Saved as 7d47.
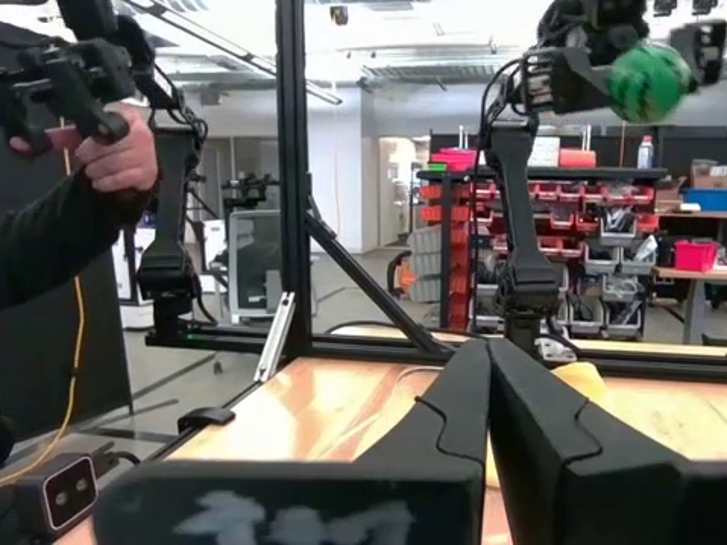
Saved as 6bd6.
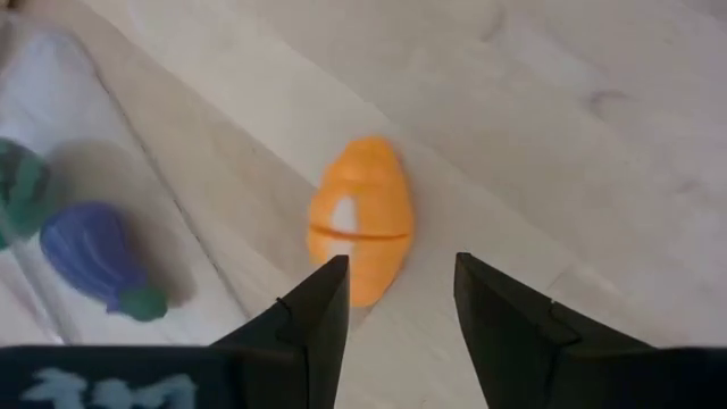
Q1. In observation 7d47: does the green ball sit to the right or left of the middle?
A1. right

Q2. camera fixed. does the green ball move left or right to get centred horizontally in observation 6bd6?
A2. right

